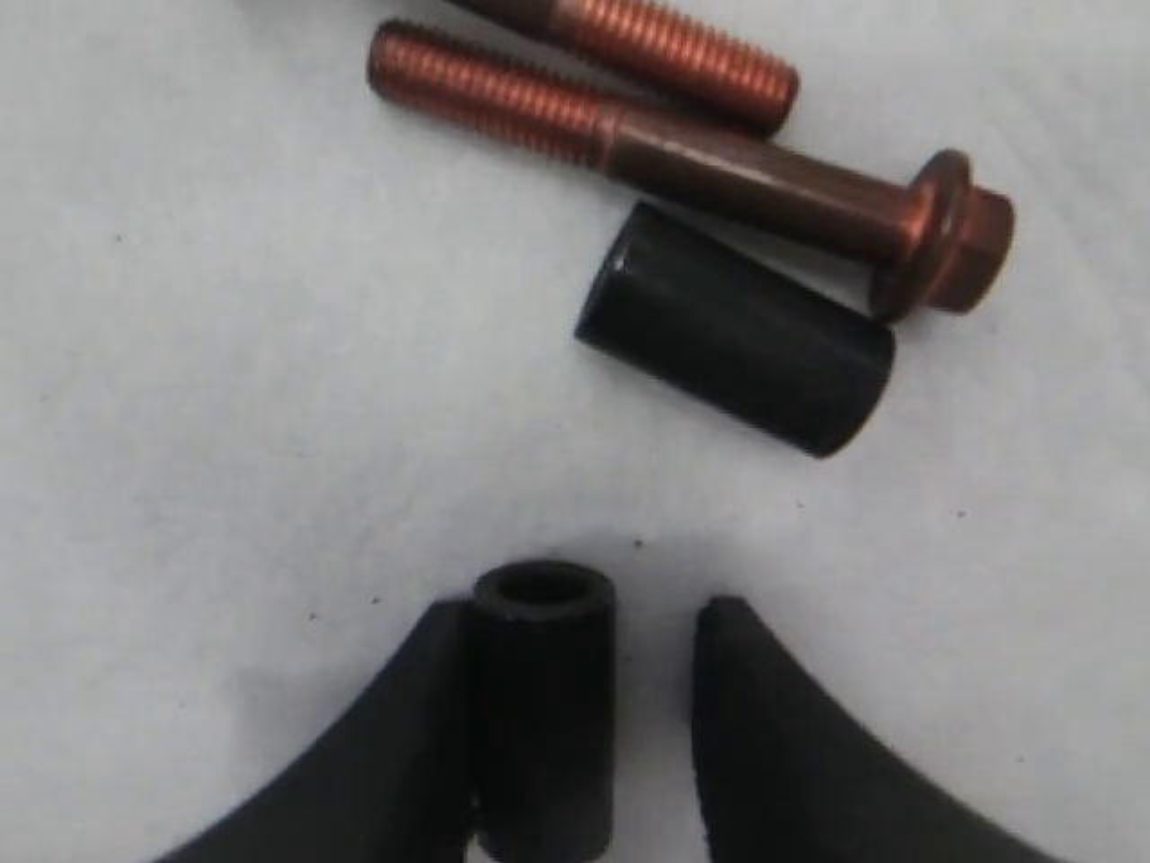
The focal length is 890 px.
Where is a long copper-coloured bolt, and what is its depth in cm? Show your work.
Position in the image: (937, 238)
Opposite edges: (488, 133), (1006, 255)
Span in pixels = sqrt((1006 - 488)**2 + (255 - 133)**2) = 532 px
Actual span ~ 5.8 cm
Depth = focal length * actual span / span in pixels = 890 * 5.8 / 532 = 9.7 cm
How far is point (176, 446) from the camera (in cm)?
11.0
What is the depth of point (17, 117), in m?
0.10
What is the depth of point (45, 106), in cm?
10.1
